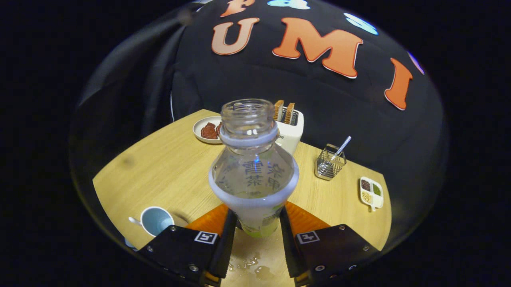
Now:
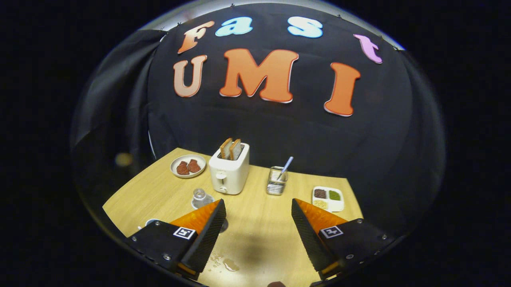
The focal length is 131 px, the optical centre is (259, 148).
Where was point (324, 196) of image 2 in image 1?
[368, 189]
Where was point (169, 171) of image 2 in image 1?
[190, 132]
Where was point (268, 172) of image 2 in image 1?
[315, 150]
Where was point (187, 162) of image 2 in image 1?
[216, 124]
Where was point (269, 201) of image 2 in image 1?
[318, 186]
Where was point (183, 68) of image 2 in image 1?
[226, 29]
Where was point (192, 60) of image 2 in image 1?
[240, 22]
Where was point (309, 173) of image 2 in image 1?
[354, 162]
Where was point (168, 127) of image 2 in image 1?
[196, 88]
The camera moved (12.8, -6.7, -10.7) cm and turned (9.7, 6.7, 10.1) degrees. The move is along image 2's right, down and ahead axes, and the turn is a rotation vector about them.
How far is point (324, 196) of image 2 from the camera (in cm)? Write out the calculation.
Match in image 1: (368, 189)
Lens distortion: too large to triangulate
Estimated depth: about 45.6 cm
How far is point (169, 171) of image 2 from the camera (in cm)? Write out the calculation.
Match in image 1: (190, 132)
Lens distortion: too large to triangulate
Estimated depth: about 56.1 cm
